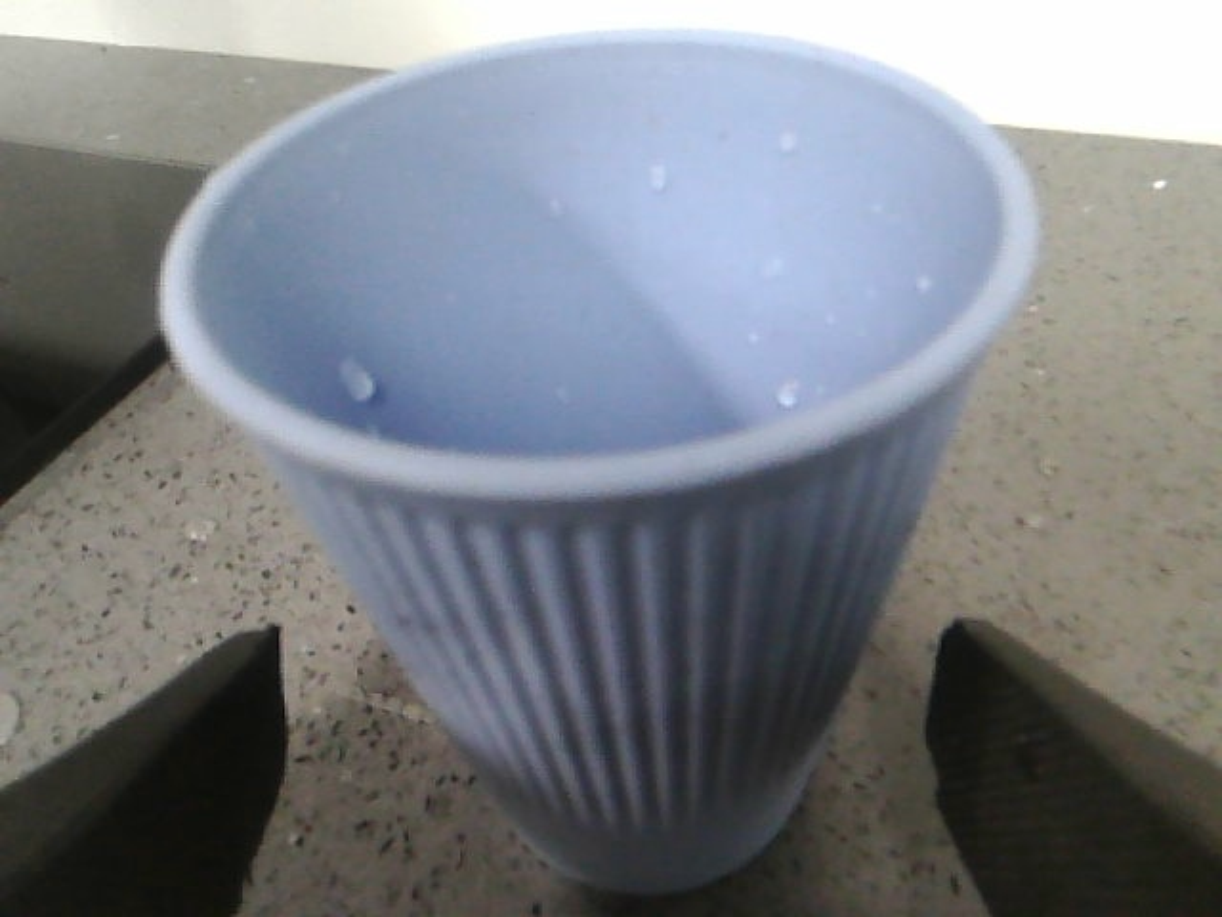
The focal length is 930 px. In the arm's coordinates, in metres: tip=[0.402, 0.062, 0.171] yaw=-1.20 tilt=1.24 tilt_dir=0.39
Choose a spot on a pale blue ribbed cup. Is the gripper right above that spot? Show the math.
Pale blue ribbed cup: pixel (596, 333)
Spot straight below the gripper: (647, 852)
Error right in the picture ≈ -0.001 m
Error up in the picture ≈ 0.045 m
Picture right, in the arm's axes = (cos(yaw), sin(yaw)) = (cos(-1.20), sin(-1.20)) = (0.362, -0.932)
Picture up, in the arm's axes = (-sin(yaw), cos(yaw)) = (0.932, 0.362)
Move = error right · picture right + error up · picture up = -0.001 · (0.362, -0.932) + 0.045 · (0.932, 0.362) = (0.042, 0.017) m
New position = tip + move = (0.402, 0.062) + (0.042, 0.017) = (0.444, 0.079) m
Length of the move = √(0.042² + 0.017²) = 0.045 m
Lined up (within 0.02 m)? 0.045 ≥ 0.02, so no
